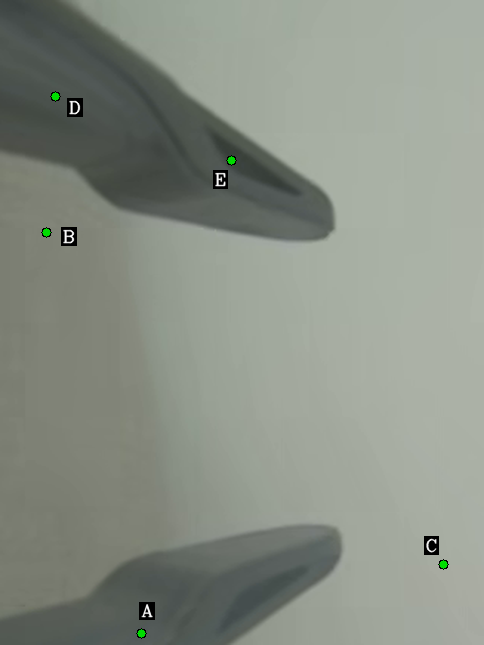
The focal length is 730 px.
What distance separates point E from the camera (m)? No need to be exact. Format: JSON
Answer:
{"result_m": 0.09}
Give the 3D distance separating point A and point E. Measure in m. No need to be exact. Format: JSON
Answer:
{"result_m": 0.06}
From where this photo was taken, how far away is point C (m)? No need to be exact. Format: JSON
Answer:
{"result_m": 0.54}
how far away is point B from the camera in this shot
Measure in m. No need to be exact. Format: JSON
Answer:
{"result_m": 0.42}
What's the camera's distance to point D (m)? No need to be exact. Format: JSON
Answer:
{"result_m": 0.07}
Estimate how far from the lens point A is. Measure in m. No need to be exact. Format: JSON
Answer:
{"result_m": 0.07}
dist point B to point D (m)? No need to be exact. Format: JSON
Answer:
{"result_m": 0.35}
